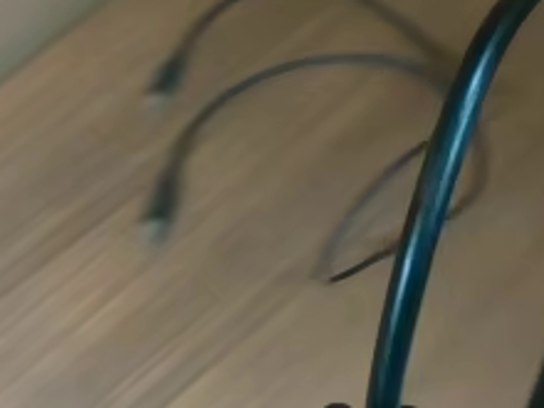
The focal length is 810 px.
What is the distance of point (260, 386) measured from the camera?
46.5cm

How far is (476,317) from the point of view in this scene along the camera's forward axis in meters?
0.457

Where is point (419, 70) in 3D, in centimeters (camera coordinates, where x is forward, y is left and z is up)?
(51.9, -9.8, 8.8)

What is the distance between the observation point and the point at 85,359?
1.603ft

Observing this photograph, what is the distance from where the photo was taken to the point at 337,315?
47.2 cm

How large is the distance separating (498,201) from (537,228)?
2.9 cm

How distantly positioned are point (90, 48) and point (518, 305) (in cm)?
33.3

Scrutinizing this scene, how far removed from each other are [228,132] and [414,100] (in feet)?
0.400

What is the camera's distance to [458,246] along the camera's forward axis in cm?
47.3

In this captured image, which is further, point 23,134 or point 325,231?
point 23,134

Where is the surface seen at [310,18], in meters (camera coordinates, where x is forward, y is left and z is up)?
(0.546, -0.027, 0.128)

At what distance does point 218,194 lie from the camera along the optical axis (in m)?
0.511

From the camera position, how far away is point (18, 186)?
0.536m

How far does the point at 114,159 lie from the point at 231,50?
10.5cm

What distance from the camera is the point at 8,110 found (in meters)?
0.558

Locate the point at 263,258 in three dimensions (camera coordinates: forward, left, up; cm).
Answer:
(49.2, 0.3, -3.2)

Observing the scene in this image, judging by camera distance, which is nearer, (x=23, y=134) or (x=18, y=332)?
(x=18, y=332)

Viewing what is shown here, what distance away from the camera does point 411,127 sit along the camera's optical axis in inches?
19.88

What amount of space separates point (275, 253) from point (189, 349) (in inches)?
2.93

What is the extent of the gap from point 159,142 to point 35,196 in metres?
0.084
